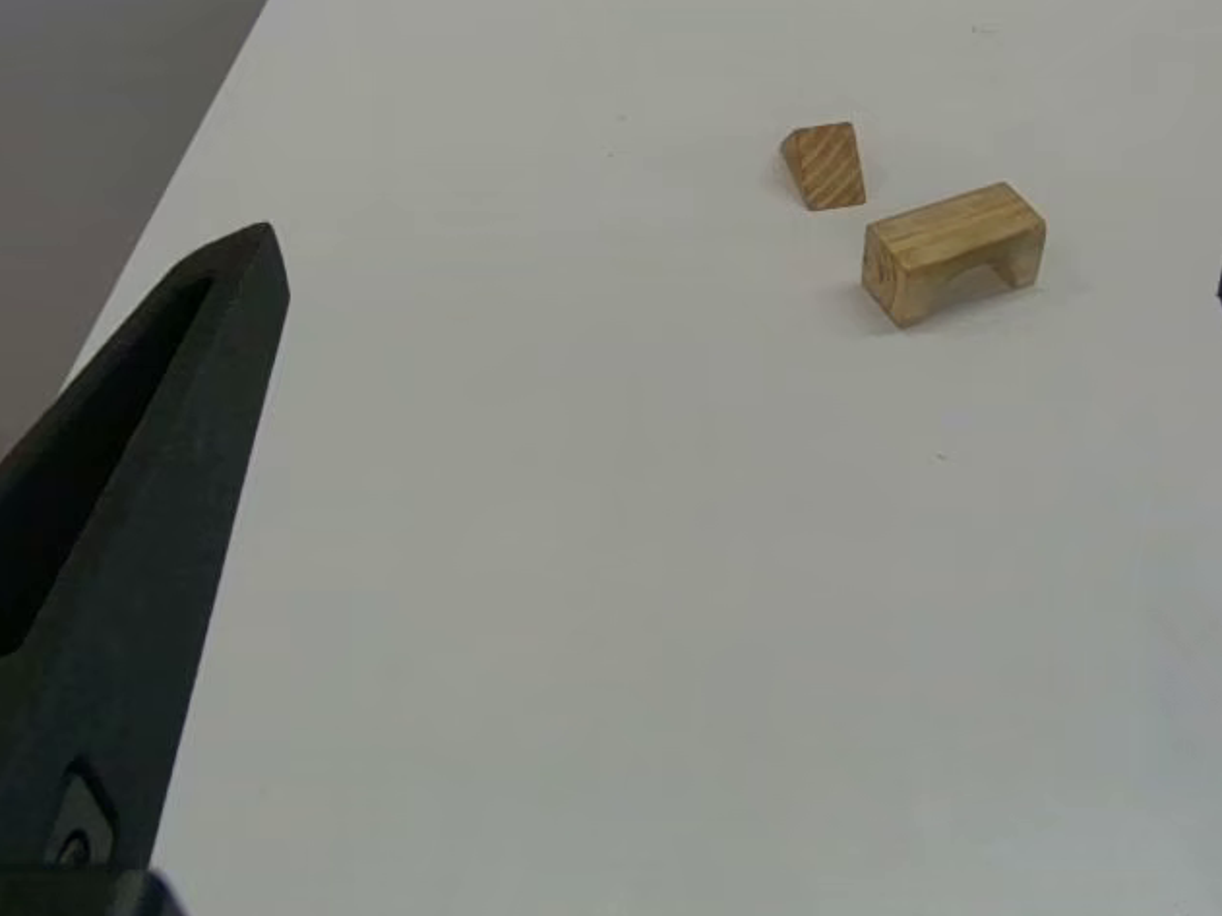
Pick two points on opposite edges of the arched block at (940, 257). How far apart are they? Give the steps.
True span ≈ 6.9 cm
Edges: (862, 284), (1043, 222)
Span in the image = √((1043 − 862)² + (284 − 222)²) = 191 px
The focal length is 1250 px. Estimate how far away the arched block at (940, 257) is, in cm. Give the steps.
Distance from the camera = focal length × true span ÷ span in the image = 1250 × 6.9 ÷ 191 = 45.2 cm
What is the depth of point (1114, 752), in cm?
33.6
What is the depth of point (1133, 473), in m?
0.406
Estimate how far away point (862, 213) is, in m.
0.508
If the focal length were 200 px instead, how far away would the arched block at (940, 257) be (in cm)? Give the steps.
Distance from the camera = focal length × true span ÷ span in the image = 200 × 6.9 ÷ 191 = 7.2 cm
